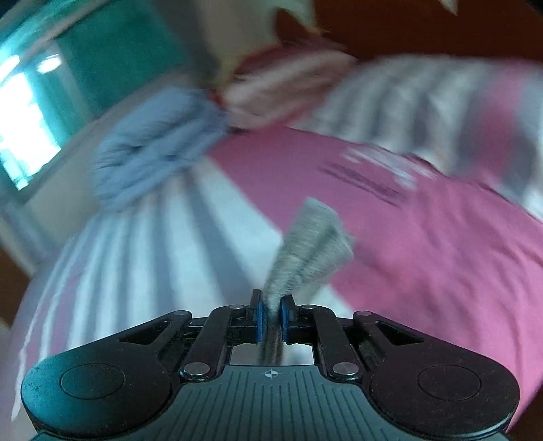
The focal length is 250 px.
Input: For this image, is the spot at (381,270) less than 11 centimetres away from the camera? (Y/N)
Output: N
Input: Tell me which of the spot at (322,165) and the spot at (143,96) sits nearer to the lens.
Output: spot at (322,165)
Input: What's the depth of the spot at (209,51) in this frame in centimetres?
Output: 127.8
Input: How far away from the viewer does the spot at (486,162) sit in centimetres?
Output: 25.8
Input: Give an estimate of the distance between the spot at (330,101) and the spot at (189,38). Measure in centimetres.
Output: 128.4
